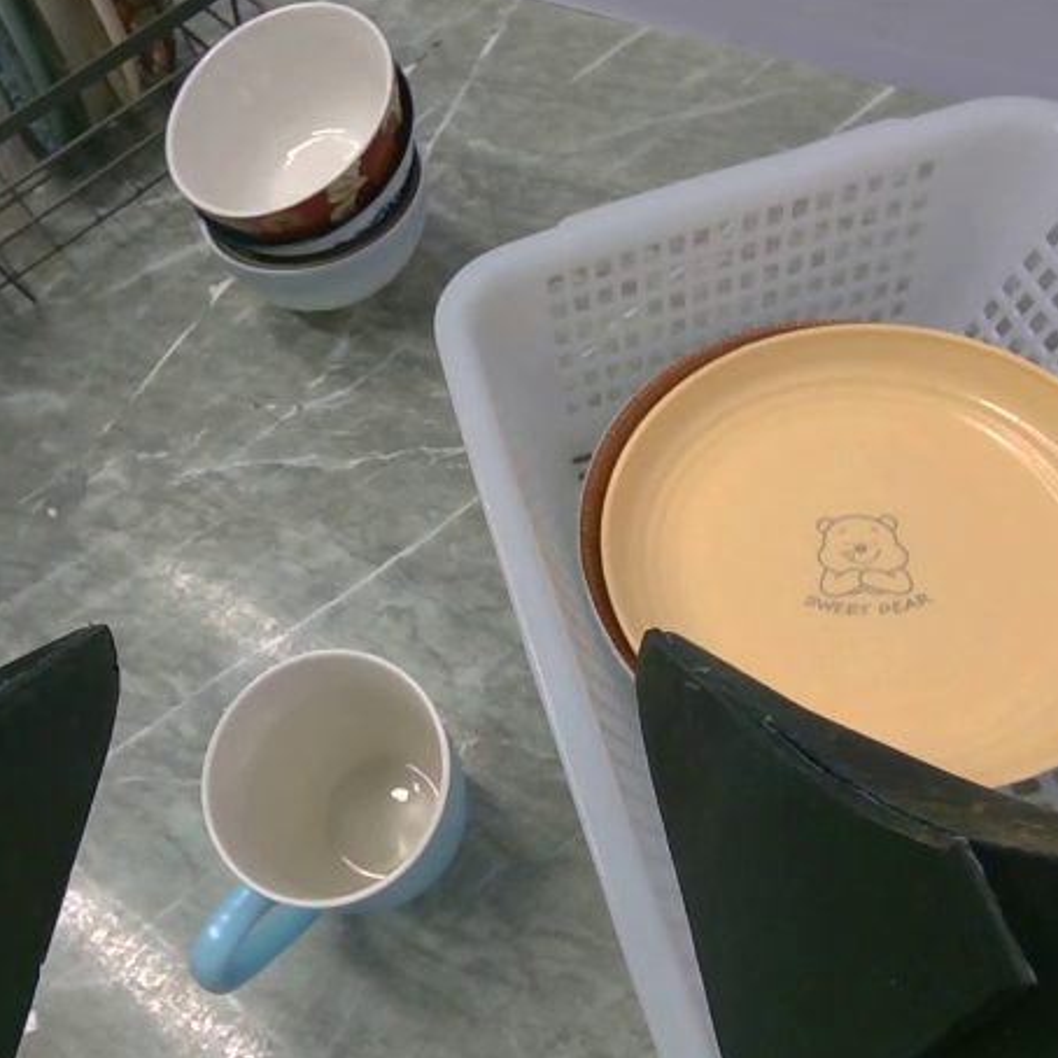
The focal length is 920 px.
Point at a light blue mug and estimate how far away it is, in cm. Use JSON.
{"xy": [332, 781], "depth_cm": 37.0}
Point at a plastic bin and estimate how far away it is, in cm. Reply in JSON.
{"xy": [975, 217], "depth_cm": 37.6}
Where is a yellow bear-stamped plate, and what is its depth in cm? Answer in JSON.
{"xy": [882, 513], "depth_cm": 36.8}
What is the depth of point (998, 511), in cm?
35.3
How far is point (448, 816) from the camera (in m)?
0.302
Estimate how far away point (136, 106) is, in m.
0.611
